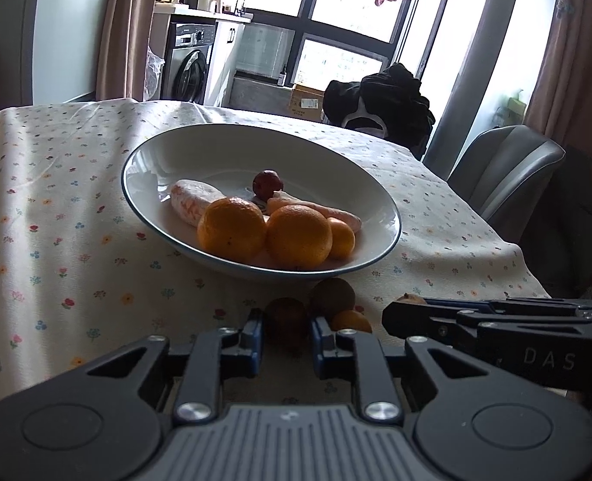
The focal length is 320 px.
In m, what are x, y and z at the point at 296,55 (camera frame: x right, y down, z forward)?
(0.014, -1.582, 2.427)

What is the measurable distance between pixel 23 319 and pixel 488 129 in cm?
147.1

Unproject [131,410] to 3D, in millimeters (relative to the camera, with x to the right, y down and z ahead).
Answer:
(-34, 36, 54)

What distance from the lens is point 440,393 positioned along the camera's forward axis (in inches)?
2.42

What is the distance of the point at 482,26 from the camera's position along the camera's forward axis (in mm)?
887

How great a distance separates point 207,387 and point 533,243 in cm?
140.0

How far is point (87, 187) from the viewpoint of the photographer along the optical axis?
22.3 cm

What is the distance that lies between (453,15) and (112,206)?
1925mm

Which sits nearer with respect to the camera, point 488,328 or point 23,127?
point 488,328

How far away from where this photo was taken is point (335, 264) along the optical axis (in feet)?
0.66

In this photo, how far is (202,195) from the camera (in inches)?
8.26

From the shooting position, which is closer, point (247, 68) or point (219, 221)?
point (219, 221)

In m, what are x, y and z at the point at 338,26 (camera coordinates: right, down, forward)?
(0.365, -1.776, 2.226)

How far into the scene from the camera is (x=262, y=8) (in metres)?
2.23

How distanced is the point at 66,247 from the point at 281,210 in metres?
0.14

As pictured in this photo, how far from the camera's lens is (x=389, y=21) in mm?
2144

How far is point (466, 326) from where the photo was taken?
12.0 cm

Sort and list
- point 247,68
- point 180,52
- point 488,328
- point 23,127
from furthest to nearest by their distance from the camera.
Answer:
point 247,68
point 180,52
point 23,127
point 488,328

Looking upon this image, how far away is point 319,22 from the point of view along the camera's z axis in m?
2.22

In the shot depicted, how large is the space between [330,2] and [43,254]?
281.3cm

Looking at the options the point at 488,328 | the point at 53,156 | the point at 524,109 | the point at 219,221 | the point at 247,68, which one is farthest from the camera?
the point at 247,68

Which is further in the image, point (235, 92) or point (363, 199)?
point (235, 92)

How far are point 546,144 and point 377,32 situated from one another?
2.02 meters
